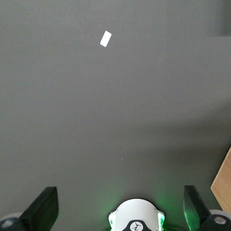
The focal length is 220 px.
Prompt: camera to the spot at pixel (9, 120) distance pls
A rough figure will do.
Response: 26 in.

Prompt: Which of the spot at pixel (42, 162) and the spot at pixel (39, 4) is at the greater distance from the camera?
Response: The spot at pixel (42, 162).

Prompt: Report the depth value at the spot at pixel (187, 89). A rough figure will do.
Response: 24 in.

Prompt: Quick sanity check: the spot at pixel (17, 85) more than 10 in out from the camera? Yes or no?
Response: Yes.

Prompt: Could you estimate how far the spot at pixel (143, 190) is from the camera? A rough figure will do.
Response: 28 in.

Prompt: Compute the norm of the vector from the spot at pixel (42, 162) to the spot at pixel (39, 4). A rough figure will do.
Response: 18 in.

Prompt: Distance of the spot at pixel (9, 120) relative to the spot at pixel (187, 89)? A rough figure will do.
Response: 21 in.

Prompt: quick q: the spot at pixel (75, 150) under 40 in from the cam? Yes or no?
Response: Yes.

